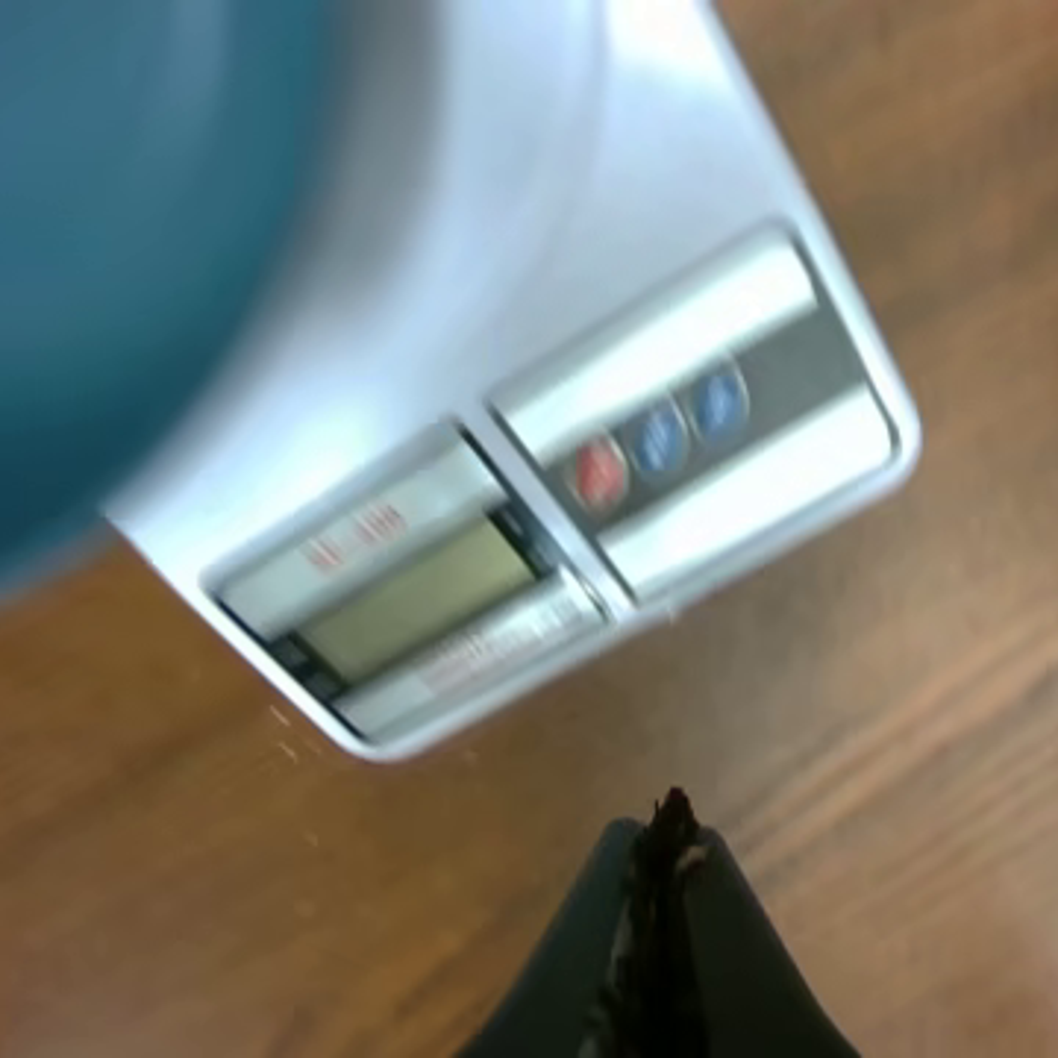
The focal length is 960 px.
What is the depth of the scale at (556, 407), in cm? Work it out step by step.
Physical size ≈ 15.1 cm
Edge pixels: (118, 525), (791, 168)
Apparent size = √((791 - 118)² + (525 - 168)²) = 762 px
Depth = focal length · physical size / apparent size = 960 · 15.1 / 762 = 19.0 cm
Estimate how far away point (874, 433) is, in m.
0.200
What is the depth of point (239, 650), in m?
0.209
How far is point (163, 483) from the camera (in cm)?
19.1
